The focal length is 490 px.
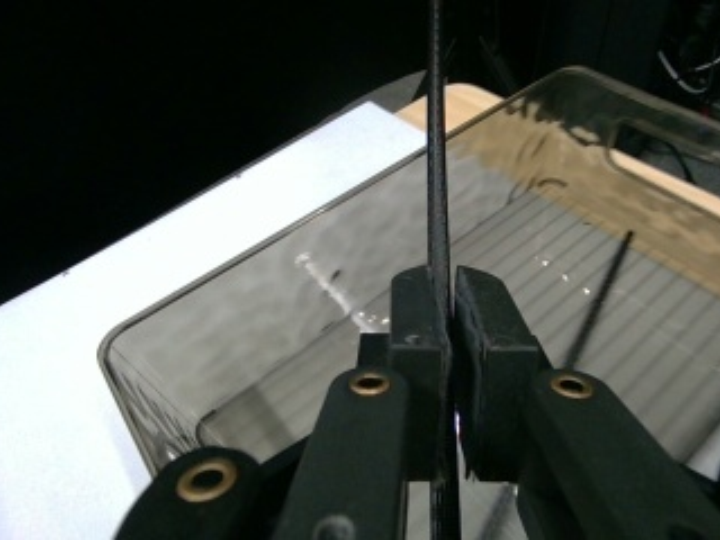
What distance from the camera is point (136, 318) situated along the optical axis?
7.17 inches

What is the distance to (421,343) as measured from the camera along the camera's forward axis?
76 millimetres

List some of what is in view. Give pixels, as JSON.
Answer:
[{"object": "thin black stick", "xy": [435, 147]}]

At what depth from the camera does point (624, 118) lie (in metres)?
0.244

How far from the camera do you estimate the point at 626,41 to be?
3.476ft

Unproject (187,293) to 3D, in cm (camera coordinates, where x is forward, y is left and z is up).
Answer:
(19.0, 6.5, -0.9)

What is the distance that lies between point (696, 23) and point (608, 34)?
0.331m

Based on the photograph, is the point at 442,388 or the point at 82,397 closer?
the point at 442,388

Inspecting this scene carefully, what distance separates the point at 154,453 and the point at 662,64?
1417mm

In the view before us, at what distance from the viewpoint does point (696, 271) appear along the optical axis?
242mm

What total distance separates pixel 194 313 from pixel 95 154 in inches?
14.96

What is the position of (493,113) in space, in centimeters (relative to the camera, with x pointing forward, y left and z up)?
(23.8, -6.7, 7.8)

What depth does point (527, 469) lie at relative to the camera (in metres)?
0.072

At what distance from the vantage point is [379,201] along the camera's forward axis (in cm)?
22.5

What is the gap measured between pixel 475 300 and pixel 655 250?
0.221 m

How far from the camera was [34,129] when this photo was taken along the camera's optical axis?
1.484 feet

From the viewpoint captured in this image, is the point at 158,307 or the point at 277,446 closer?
the point at 158,307

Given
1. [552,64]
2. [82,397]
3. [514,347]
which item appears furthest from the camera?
[552,64]
